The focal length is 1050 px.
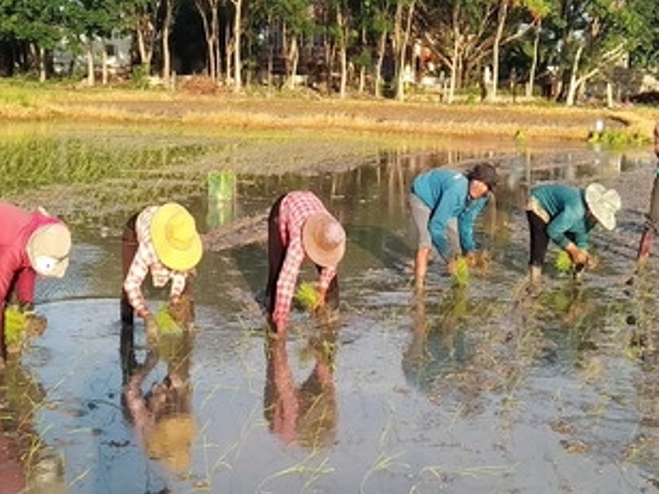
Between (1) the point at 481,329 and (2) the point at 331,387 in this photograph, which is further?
(1) the point at 481,329

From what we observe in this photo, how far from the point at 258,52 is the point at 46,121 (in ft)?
73.9

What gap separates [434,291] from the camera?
897 centimetres

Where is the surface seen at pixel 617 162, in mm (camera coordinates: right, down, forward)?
(6034, -1767, 22527)

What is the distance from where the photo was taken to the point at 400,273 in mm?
9763

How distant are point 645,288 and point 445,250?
84.1 inches

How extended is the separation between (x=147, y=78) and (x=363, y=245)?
33148 mm

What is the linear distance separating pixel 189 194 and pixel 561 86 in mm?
33969

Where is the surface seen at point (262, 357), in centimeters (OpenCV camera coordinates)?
(-43, 72, 681)

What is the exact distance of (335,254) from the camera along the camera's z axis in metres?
6.91

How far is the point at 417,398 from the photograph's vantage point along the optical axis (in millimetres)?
6110

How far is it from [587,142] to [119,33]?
2283 centimetres

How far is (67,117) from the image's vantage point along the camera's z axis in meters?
29.4

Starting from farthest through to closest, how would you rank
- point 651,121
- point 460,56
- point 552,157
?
point 460,56 → point 651,121 → point 552,157

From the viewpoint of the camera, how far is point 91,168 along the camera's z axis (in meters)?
17.3

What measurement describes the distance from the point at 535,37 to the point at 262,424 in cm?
4000

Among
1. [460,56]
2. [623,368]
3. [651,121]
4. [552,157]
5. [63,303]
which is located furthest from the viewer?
[460,56]

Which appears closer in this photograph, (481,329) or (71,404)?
(71,404)

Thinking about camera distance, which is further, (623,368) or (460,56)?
(460,56)

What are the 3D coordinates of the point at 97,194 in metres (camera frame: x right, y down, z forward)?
(-3.16, -0.72, 14.25)

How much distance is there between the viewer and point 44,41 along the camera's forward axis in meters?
41.7

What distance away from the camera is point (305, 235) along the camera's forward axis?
6777 mm

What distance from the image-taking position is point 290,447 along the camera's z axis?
207 inches
